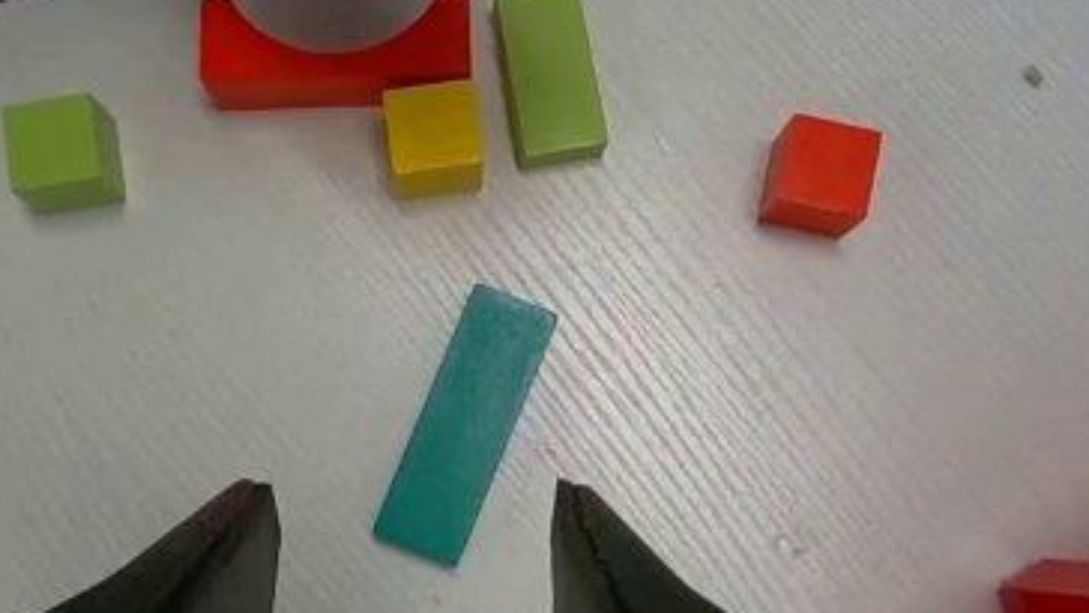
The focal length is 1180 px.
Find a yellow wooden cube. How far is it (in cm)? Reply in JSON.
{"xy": [438, 148], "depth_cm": 31.9}
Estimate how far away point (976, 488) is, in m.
0.330
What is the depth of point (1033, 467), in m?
0.330
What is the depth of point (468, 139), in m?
0.320
